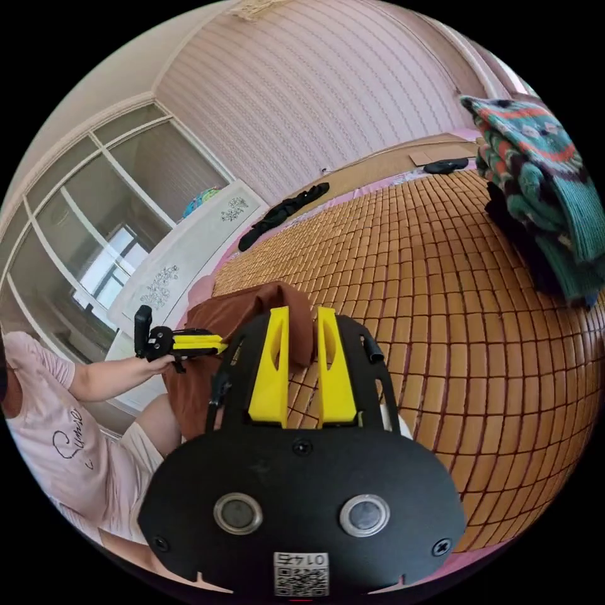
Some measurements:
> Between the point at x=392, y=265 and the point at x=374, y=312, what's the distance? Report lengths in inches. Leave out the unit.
3.9
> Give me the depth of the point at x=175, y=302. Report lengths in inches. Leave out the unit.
43.8
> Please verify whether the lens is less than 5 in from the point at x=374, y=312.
no
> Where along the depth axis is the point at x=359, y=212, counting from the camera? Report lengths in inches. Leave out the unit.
18.6
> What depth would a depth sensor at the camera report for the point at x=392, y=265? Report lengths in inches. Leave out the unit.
10.9
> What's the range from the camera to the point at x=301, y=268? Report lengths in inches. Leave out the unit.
18.2
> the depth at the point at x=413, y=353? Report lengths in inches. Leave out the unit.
6.9
